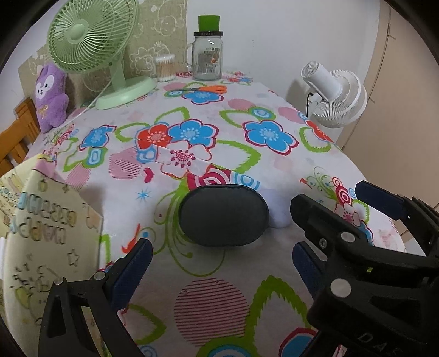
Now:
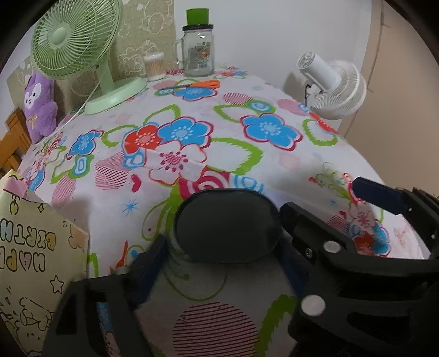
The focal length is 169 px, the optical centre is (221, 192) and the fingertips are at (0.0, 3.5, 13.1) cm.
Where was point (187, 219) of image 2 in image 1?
[190, 208]
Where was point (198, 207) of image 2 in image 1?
[201, 198]
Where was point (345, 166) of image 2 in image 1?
[335, 171]
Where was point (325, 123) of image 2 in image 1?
[321, 132]
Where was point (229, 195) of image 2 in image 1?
[227, 190]
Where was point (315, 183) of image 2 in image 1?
[305, 184]
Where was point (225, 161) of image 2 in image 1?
[227, 160]
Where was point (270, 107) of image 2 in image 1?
[271, 114]
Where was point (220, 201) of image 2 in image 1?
[219, 194]
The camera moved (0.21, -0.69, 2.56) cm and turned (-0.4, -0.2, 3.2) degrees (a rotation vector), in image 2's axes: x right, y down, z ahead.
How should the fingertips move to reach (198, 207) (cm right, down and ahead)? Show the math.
In image 1: (201, 198)
Lens distortion: small
Without the rotation = (201, 198) rotated by (0.4, 0.2, -3.2) degrees = (202, 198)
Shift in y = 198 - 207 = -9 px, too small to triangulate
Depth by eye ≈ 11.4 cm
Right of the camera = (x - centre x) · depth / focal length = (198 - 221) · 11.4 / 169 = -1.6 cm
Down from the camera = (y - centre y) · depth / focal length = (207 - 192) · 11.4 / 169 = 1.0 cm
Offset = (right, down, depth) - fingertips = (-1.6, 1.0, 11.4) - (0.0, 3.5, 13.1) = (-1.6, -2.5, -1.7) cm
Between the fingers? no
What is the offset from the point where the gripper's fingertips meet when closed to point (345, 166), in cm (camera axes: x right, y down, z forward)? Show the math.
In image 1: (335, 171)
Lens distortion: too large to triangulate
Depth by eye ≈ 17.1 cm
Right of the camera ≈ 15.8 cm
Down from the camera ≈ -3.3 cm
Offset = (right, down, depth) - fingertips = (15.8, -3.3, 17.1) - (0.0, 3.5, 13.1) = (15.8, -6.8, 4.0) cm
Between the fingers? no
